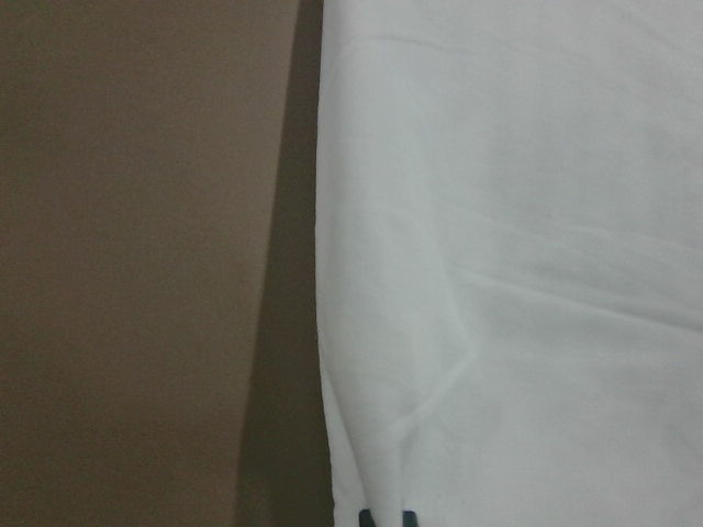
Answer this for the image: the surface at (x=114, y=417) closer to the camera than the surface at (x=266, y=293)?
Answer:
yes
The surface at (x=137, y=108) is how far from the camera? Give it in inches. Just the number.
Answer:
7.2
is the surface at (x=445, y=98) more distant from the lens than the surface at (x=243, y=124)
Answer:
yes
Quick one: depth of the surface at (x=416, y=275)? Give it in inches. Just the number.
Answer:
7.8
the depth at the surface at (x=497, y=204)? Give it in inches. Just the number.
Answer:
8.7
